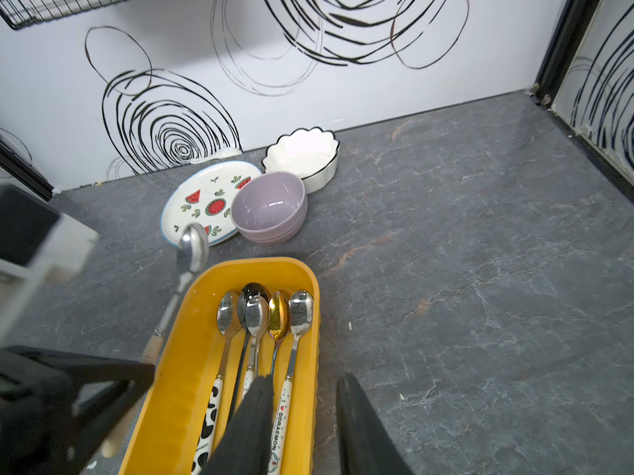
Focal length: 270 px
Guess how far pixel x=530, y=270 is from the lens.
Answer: 31.2 cm
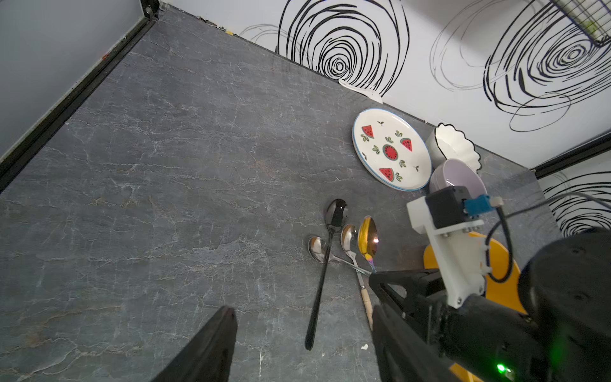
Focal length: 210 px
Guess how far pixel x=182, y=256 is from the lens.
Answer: 27.5 cm
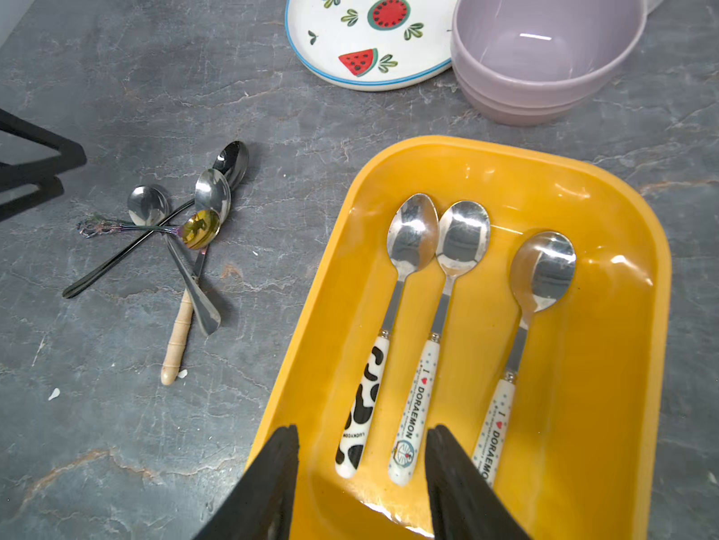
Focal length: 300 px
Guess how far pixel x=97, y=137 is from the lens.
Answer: 33.4 cm
